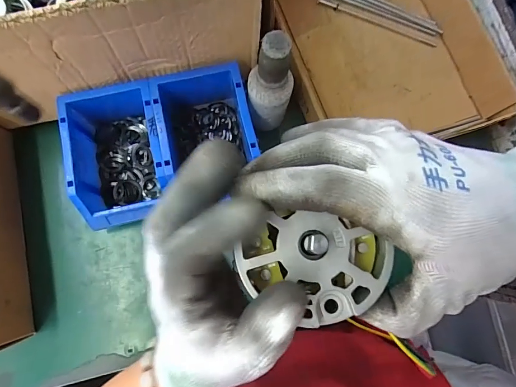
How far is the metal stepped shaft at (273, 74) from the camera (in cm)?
37.6
